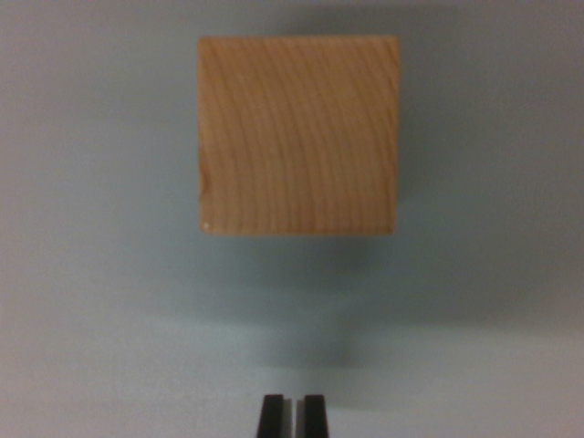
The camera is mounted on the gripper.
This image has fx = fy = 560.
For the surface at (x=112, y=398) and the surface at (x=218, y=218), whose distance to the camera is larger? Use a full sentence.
Between the surface at (x=112, y=398) and the surface at (x=218, y=218), the object deeper in the scene is the surface at (x=112, y=398).

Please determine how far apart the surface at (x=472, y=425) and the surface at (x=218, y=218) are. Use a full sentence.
A straight line from the surface at (x=472, y=425) to the surface at (x=218, y=218) would be 10.6 cm long.

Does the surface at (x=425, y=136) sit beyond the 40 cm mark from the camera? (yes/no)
No

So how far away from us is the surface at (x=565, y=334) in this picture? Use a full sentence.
The surface at (x=565, y=334) has a depth from the camera of 17.0 cm.

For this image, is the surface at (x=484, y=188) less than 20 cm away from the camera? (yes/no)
Yes

